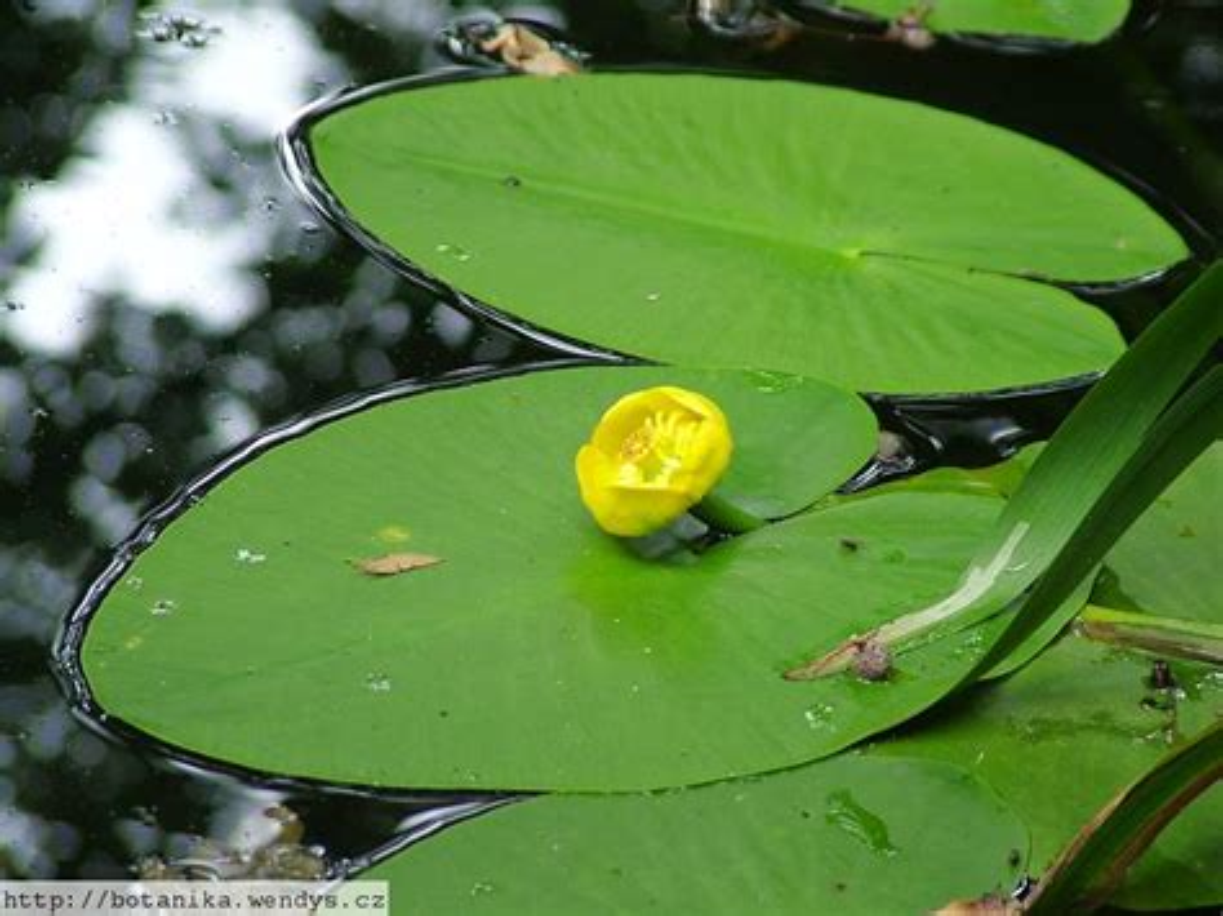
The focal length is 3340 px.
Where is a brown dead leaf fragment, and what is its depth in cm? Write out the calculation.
Position in the image: (527, 52)
Opposite edges: (481, 42), (579, 70)
Span in pixels = sqrt((579 - 481)^2 + (70 - 42)^2) = 102 px
Physical span: about 3.8 cm
Depth = focal length * physical span / span in pixels = 3340 * 3.8 / 102 = 124.4 cm
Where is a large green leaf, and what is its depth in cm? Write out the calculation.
Position in the image: (525, 602)
Opposite edges: (91, 625), (966, 556)
Span in pixels = sqrt((966 - 91)^2 + (625 - 556)^2) = 878 px
Physical span: about 24.5 cm
Depth = focal length * physical span / span in pixels = 3340 * 24.5 / 878 = 93.2 cm
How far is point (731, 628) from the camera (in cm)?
93.2
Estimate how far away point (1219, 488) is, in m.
0.99
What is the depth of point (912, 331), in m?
1.08
